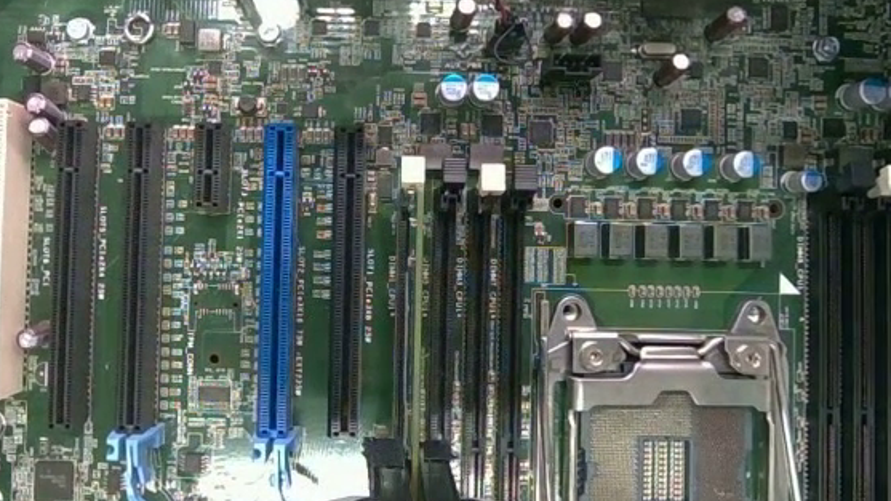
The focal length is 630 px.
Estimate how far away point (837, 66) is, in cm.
19.2
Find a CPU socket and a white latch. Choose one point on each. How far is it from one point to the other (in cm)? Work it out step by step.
CPU socket: at (659, 450), depth ≈ 18.5 cm
White latch: at (415, 170), depth ≈ 17.2 cm
Difference in the image plane ≈ 11.0 cm
Depth difference = 18.5 − 17.2 = 1.3 cm
Distance = √(difference in the image plane² + depth difference²) = √(11.0² + 1.3²) = 11.1 cm
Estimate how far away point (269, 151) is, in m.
0.184
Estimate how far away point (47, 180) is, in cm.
18.9
